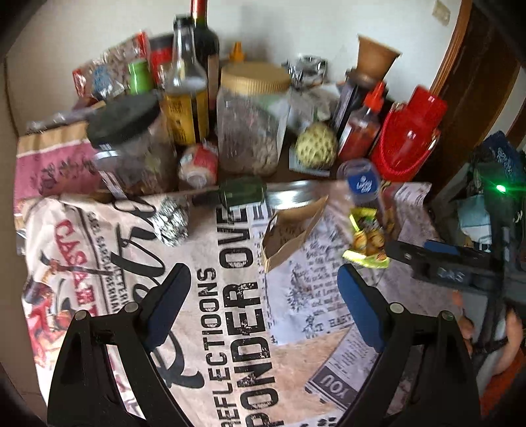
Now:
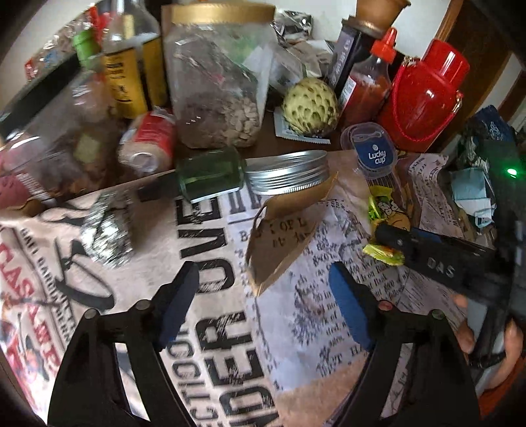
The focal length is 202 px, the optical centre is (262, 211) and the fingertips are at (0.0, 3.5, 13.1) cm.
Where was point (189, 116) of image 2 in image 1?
[228, 150]
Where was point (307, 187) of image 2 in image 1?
[306, 205]
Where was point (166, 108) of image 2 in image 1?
[211, 141]
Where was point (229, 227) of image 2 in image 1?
[252, 228]
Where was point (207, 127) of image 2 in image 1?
[241, 160]
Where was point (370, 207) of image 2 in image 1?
[352, 223]
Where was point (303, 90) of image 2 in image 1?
[310, 135]
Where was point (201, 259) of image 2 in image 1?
[231, 247]
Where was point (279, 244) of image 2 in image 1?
[284, 242]
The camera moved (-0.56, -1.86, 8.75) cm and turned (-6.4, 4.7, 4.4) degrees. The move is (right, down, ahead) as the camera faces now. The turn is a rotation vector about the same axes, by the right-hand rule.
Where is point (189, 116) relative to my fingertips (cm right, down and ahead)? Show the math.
In image 1: (228, 150)
Lens distortion: too large to triangulate
Depth ≈ 17.0 cm
Right of the camera ≈ -7.1 cm
Down from the camera ≈ -9.2 cm
From the fingertips = (right, down, depth) - fingertips = (-7.1, -9.2, 17.0) - (0.0, 3.5, 13.1) = (-7.1, -12.7, 3.9) cm
If I closed now, would that point be between the fingertips? no
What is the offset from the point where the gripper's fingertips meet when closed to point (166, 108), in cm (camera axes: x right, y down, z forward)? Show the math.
In image 1: (211, 141)
Lens distortion: too large to triangulate
Depth ≈ 17.1 cm
Right of the camera ≈ -9.9 cm
Down from the camera ≈ -10.6 cm
From the fingertips = (right, down, depth) - fingertips = (-9.9, -10.6, 17.1) - (0.0, 3.5, 13.1) = (-9.9, -14.1, 4.0) cm
If I closed now, would that point be between the fingertips? no
